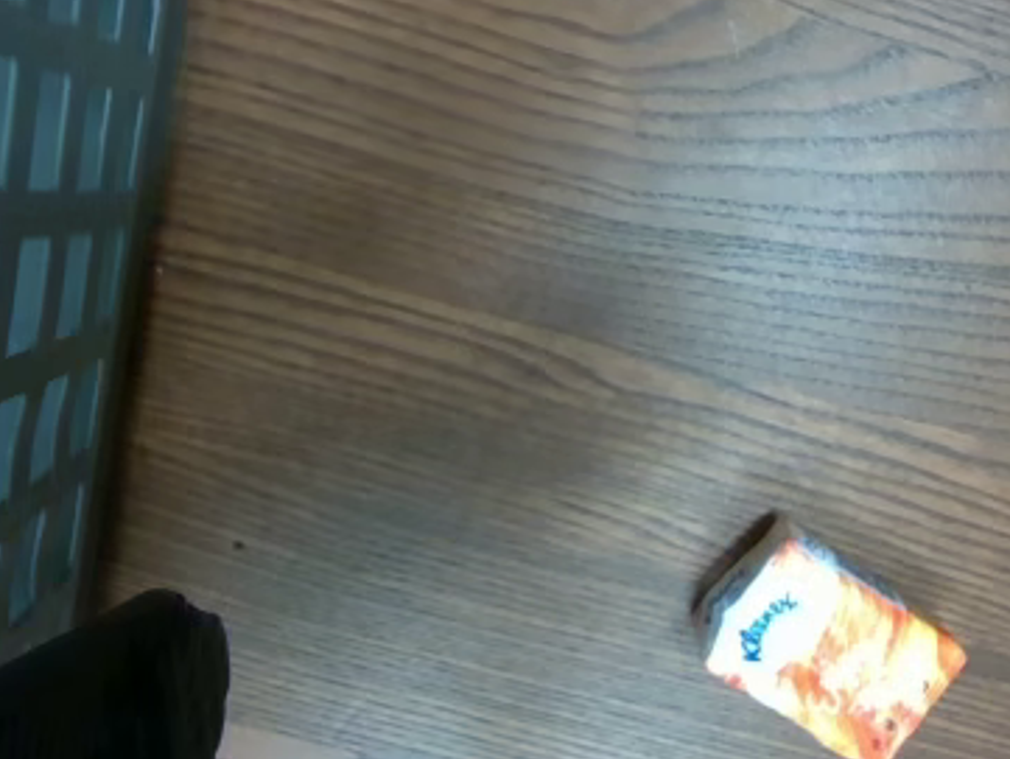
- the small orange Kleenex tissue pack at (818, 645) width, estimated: 2.0 in
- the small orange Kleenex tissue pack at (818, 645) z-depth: 11.6 in
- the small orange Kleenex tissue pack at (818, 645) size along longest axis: 3.1 in
